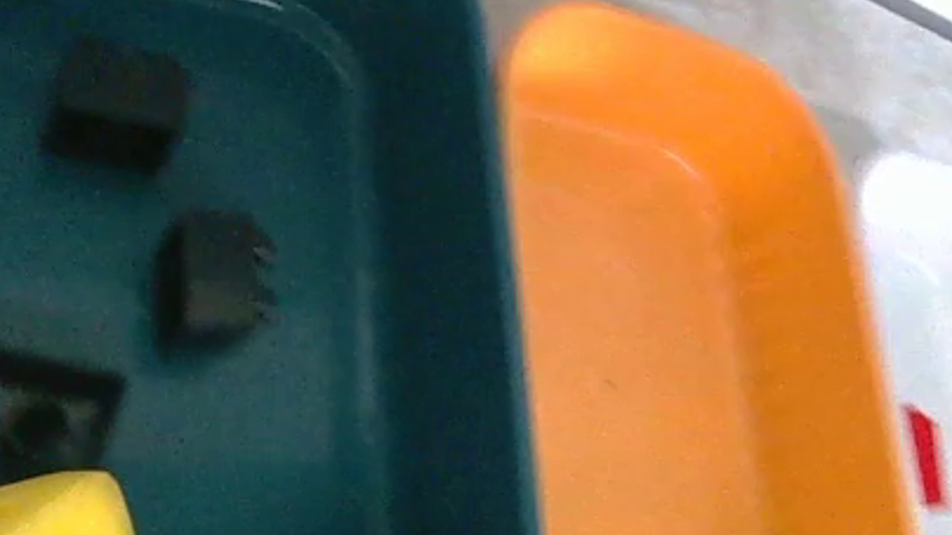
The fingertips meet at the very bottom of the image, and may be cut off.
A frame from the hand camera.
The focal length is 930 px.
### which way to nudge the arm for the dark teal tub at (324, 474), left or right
left

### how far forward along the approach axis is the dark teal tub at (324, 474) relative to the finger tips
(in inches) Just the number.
5.3

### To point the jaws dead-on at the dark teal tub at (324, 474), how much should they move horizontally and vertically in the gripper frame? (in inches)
3.0 left, 4.8 down

